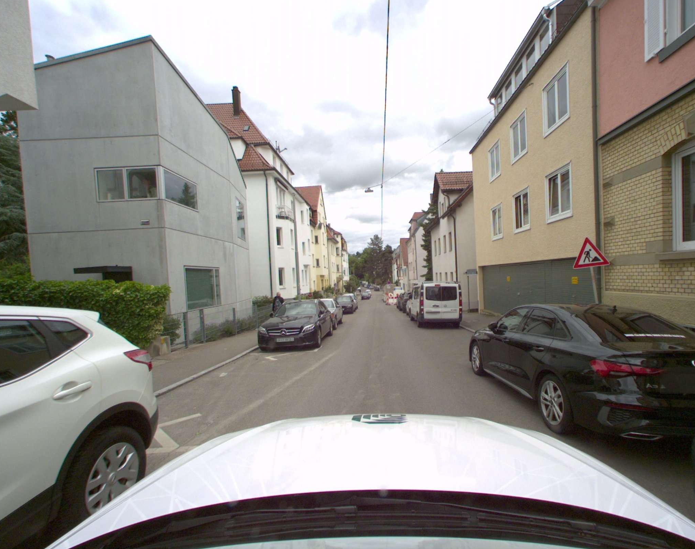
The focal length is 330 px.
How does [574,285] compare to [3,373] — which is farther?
[574,285]

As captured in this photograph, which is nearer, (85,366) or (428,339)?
(85,366)

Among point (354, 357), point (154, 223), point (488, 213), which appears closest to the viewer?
point (354, 357)

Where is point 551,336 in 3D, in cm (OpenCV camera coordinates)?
(247, 74, 377)

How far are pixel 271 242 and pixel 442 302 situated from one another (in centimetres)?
1569

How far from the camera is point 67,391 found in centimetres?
211

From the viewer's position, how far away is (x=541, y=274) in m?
11.3

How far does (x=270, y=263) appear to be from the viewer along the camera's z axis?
2571 centimetres

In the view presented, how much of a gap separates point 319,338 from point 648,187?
28.5 ft

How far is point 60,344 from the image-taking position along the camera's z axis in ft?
7.65

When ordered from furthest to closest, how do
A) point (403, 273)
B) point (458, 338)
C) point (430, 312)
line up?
1. point (403, 273)
2. point (430, 312)
3. point (458, 338)

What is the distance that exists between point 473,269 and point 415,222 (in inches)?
1192

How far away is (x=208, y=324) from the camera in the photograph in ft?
46.4

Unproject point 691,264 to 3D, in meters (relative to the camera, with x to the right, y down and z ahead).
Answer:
(6.22, -0.18, 5.51)

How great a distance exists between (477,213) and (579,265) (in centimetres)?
1071

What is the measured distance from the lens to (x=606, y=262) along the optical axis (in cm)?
752

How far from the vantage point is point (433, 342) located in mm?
10236

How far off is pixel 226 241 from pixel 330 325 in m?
7.07

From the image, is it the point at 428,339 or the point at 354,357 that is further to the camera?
the point at 428,339

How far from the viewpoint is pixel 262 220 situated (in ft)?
84.6

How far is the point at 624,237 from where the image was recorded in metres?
7.08

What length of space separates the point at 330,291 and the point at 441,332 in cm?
3592

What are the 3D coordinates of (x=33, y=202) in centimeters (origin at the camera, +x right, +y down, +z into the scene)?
(-1040, -233, 1209)
